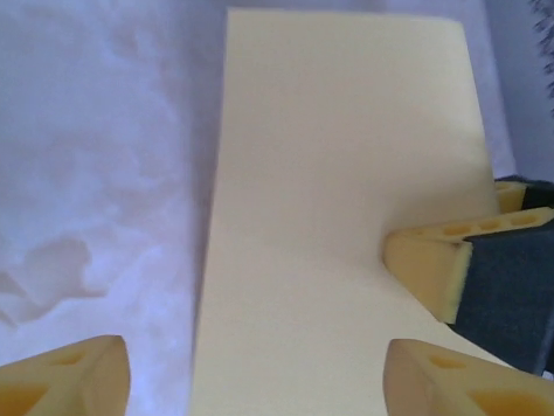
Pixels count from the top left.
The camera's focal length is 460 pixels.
Input: what depth is the spot at column 167, row 1 at
1) 22.2 cm 2) 164.4 cm 3) 84.4 cm 4) 43.3 cm
Output: 1) 22.2 cm
Input: Depth-wise, which is further back, the spot at column 47, row 404 or the narrow upright rectangle at column 337, row 226?
1) the narrow upright rectangle at column 337, row 226 2) the spot at column 47, row 404
Output: 1) the narrow upright rectangle at column 337, row 226
Input: The spot at column 47, row 404 from the narrow upright rectangle at column 337, row 226, distance?
1) 26.0 cm 2) 80.6 cm 3) 45.8 cm 4) 14.8 cm
Output: 4) 14.8 cm
Input: Depth estimate for the spot at column 68, row 1, please.
1) 9.8 cm 2) 18.4 cm
Output: 2) 18.4 cm
Input: the depth at the spot at column 271, row 238?
1) 20.0 cm 2) 9.3 cm
Output: 1) 20.0 cm
